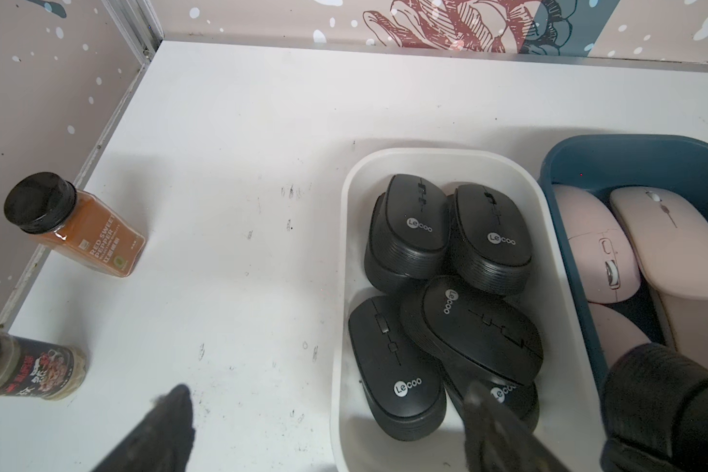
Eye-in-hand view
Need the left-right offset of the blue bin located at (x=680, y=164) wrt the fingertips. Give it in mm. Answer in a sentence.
The arm's lateral step to align the jaws with the blue bin located at (x=680, y=164) is 313 mm to the right.
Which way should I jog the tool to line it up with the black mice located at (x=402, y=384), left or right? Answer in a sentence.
Relative to my fingers, the black mice located at (x=402, y=384) is on my right.
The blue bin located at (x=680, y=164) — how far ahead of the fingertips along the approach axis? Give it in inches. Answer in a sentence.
Looking down the gripper's axis, the fingertips are behind the blue bin located at (x=680, y=164) by 8.3 in.
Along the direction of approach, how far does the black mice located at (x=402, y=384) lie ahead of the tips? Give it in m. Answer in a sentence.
For the fingertips to be even with the black mice located at (x=402, y=384), the arm must advance 0.095 m.
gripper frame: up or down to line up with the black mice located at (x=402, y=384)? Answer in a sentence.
To aim directly at the black mice located at (x=402, y=384), the end effector must shift, in its own frame, down.
